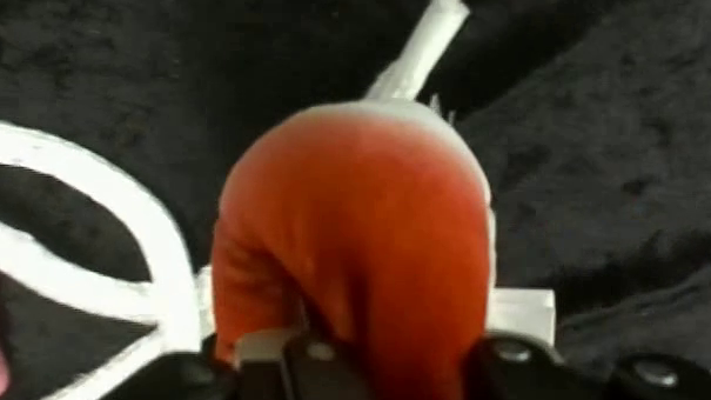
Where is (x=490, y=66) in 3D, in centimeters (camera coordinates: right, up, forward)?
(4.4, 4.5, 29.9)

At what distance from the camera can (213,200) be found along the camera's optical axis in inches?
11.74

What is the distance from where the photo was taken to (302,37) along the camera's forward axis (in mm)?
284

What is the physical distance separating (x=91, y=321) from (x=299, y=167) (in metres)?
0.184

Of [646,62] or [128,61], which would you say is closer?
[128,61]

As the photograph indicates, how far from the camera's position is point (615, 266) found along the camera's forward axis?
33.4cm

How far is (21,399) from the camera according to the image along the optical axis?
0.308m

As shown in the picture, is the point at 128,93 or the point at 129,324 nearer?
the point at 128,93

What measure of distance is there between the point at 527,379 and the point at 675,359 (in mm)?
24

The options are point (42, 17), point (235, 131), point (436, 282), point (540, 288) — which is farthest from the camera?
point (540, 288)

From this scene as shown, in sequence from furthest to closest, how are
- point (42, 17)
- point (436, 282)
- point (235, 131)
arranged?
point (235, 131)
point (42, 17)
point (436, 282)

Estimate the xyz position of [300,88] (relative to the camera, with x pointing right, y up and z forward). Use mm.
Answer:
(-19, 37, 290)

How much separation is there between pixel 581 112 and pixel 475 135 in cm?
3.7

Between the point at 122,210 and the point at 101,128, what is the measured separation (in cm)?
3.0

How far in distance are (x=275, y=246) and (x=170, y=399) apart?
4.1cm

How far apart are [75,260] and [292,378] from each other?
0.644 ft

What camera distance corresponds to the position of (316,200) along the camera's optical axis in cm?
14.5

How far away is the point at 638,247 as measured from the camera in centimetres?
33.3

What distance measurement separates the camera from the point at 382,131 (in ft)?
0.504

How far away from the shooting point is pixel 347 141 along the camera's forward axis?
151 mm

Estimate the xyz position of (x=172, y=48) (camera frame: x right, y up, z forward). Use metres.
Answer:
(-0.060, 0.050, 0.277)

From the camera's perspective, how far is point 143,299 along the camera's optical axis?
28.7cm
